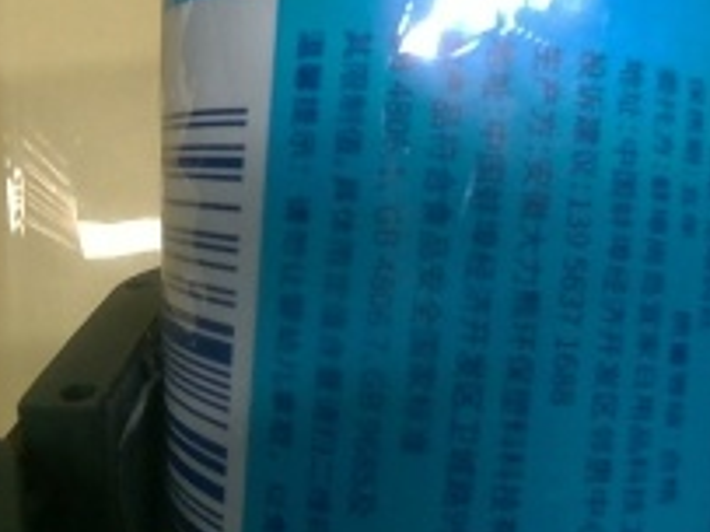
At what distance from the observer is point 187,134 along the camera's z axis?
0.229 feet

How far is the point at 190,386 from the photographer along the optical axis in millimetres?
70

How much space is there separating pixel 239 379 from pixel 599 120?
36 mm

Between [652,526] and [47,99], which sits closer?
[652,526]

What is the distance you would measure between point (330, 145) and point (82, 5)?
26.1 cm

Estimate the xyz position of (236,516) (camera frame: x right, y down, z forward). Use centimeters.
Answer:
(-1.0, 2.1, 6.5)

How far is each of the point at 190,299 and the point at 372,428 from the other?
2.1cm

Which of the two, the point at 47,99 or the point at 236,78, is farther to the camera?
the point at 47,99

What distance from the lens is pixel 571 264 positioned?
2.37 inches

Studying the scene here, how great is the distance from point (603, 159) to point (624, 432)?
22 mm

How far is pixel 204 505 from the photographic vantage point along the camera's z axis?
0.068 metres

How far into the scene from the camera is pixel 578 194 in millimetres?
60

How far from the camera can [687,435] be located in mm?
64

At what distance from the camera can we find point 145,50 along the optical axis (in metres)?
0.288

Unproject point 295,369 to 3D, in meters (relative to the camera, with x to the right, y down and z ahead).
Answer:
(-0.005, 0.008, 0.062)

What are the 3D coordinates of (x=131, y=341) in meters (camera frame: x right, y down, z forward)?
(-0.024, 0.008, 0.081)

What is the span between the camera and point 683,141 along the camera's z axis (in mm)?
63

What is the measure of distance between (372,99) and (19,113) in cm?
25.6

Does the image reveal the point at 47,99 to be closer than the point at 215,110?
No

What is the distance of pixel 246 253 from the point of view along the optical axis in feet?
0.209
